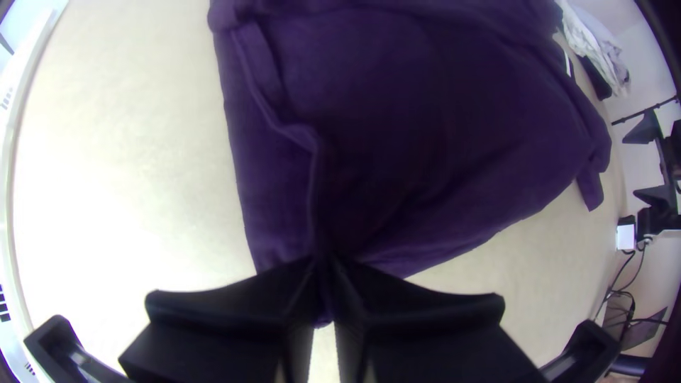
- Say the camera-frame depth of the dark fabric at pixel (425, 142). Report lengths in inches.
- Its depth is about 5.4 in.
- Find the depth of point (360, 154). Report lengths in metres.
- 0.131 m or so.
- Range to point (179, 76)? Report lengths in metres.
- Somewhere near 0.116 m.
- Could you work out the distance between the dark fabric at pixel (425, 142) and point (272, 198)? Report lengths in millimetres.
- It comes to 96 mm.
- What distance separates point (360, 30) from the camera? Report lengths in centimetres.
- It's roughly 13.8 cm from the lens.
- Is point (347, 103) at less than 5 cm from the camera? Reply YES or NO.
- NO
